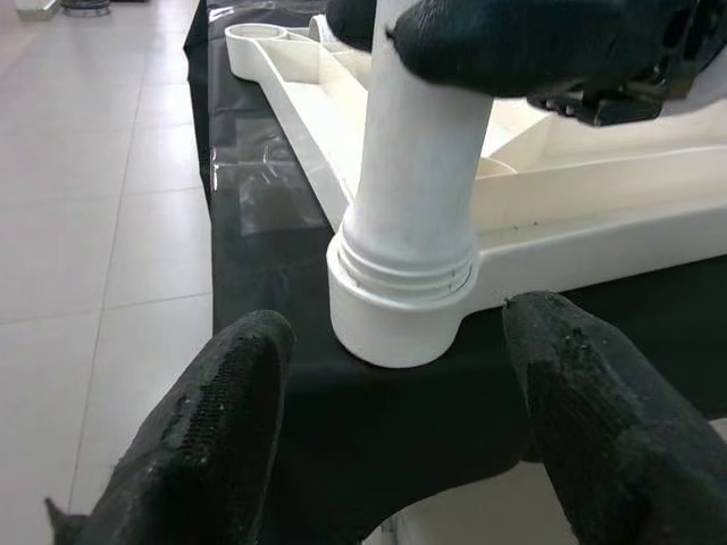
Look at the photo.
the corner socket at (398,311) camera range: 17.1cm
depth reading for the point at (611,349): 6.9cm
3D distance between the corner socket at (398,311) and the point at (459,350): 5.2cm
